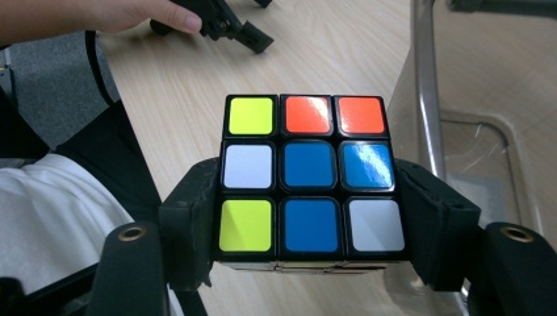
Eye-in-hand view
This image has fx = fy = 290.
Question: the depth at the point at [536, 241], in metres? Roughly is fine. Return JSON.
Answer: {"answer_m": 0.06}

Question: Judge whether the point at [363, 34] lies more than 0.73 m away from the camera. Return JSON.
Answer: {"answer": false}

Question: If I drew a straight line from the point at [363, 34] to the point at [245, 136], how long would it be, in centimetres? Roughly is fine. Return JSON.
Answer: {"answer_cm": 31}

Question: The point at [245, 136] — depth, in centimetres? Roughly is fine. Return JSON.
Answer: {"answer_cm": 9}

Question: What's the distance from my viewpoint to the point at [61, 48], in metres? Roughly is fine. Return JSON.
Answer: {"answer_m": 1.27}

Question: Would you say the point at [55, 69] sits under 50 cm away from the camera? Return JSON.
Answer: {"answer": false}

